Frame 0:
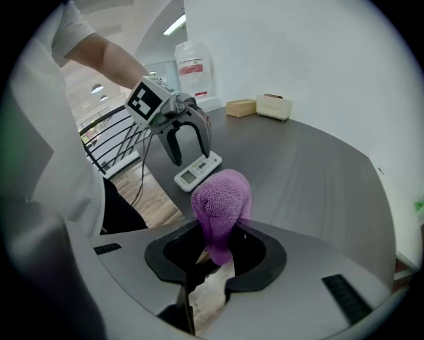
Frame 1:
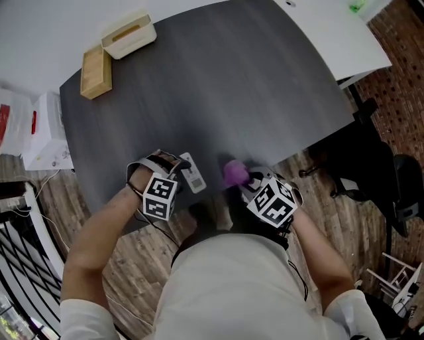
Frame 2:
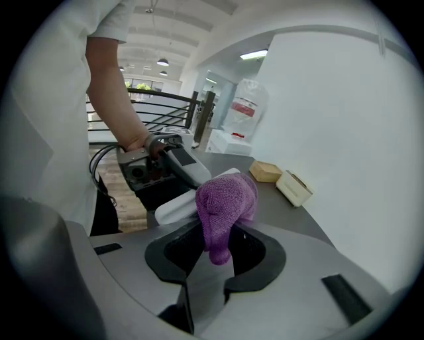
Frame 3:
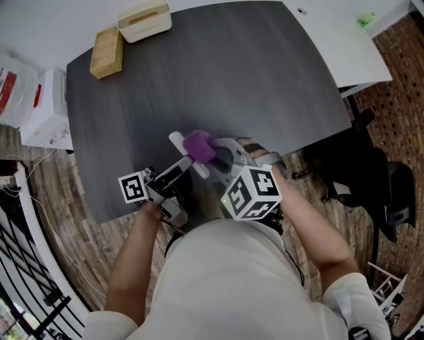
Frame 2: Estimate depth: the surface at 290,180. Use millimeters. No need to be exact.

483

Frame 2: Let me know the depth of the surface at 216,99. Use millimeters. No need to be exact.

4172

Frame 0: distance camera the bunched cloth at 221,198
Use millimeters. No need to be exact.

80

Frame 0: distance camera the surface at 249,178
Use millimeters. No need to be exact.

234

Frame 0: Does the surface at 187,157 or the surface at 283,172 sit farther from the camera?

surface at 187,157

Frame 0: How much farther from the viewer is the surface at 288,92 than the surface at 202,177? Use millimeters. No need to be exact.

214

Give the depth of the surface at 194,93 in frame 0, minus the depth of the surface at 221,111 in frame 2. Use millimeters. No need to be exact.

-3524

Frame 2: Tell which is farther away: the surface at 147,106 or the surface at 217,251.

surface at 147,106

